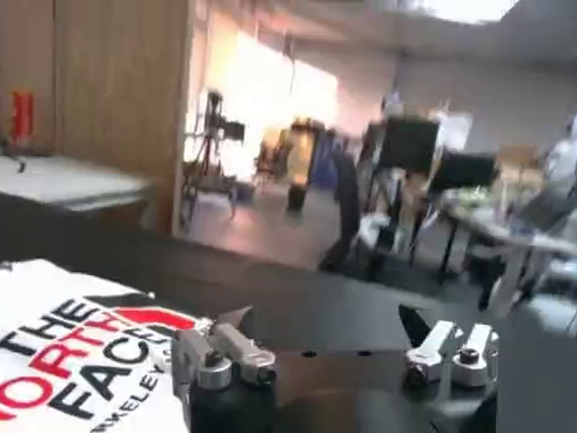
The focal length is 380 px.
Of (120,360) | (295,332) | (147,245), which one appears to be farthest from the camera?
(147,245)

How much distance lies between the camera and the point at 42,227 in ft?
2.182

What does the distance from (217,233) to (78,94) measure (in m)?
1.996

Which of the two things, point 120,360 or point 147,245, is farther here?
point 147,245

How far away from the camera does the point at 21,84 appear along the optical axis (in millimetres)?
1641

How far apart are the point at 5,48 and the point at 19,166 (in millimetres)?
781

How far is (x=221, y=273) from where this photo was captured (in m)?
0.592

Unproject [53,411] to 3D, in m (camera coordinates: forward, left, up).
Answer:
(0.267, 0.161, -0.133)

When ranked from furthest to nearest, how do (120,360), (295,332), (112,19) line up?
(112,19), (295,332), (120,360)

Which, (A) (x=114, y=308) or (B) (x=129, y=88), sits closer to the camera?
(A) (x=114, y=308)

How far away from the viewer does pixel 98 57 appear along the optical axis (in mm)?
1558

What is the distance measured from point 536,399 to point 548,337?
0.192 metres

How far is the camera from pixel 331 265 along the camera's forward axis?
5.874 feet

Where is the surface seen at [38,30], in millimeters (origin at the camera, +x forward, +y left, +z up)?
(1595, 1004, 748)

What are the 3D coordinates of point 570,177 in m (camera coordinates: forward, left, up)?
(2.857, -2.211, 0.309)

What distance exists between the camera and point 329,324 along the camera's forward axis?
0.487 meters

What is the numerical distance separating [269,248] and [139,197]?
2.095 meters

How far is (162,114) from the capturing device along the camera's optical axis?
1508 millimetres

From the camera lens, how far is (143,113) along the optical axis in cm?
152.9

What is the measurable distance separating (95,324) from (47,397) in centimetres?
9.0

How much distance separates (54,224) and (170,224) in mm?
615

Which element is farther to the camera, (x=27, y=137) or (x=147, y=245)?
(x=27, y=137)

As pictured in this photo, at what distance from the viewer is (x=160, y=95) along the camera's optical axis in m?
1.506
